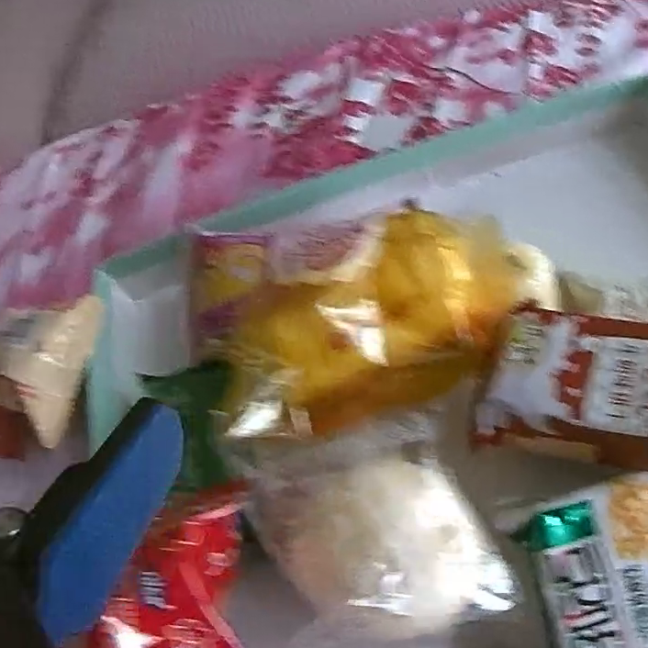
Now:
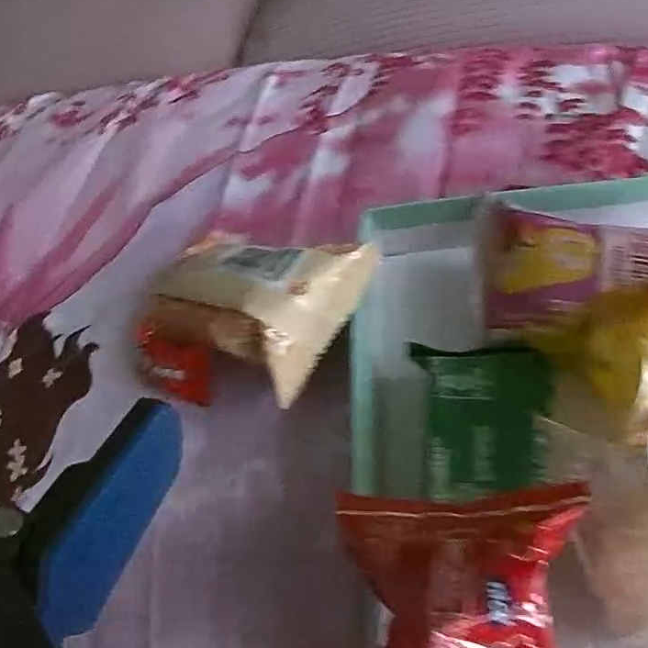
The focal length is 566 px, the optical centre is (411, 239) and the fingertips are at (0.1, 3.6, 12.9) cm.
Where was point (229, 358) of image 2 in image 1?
[19, 415]
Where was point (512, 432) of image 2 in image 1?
[208, 441]
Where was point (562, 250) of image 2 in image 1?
[237, 265]
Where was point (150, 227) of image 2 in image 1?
out of view
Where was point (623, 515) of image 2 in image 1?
[285, 506]
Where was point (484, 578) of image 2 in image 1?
[139, 569]
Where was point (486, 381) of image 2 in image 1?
[184, 398]
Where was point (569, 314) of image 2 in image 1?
[234, 325]
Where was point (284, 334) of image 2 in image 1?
[34, 387]
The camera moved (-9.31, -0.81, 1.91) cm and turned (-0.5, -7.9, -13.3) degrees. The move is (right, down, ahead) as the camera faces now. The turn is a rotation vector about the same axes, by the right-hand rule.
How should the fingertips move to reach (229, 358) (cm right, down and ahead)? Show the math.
Same point in image 1: (19, 415)
Lens distortion: too large to triangulate
Estimated depth ≈ 23.2 cm
Right of the camera ≈ -7.9 cm
Down from the camera ≈ 5.2 cm
Offset = (right, down, depth) − fingertips = (-7.9, 5.2, 23.2) − (0.1, 3.6, 12.9) = (-8.0, 1.6, 10.3) cm
Between the fingers? no
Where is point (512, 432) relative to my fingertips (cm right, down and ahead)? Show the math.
Same point in image 1: (208, 441)
Lens distortion: too large to triangulate
Estimated depth ≈ 17.5 cm
Right of the camera ≈ 3.3 cm
Down from the camera ≈ 6.3 cm
Offset = (right, down, depth) − fingertips = (3.3, 6.3, 17.5) − (0.1, 3.6, 12.9) = (3.2, 2.7, 4.6) cm
Between the fingers? no
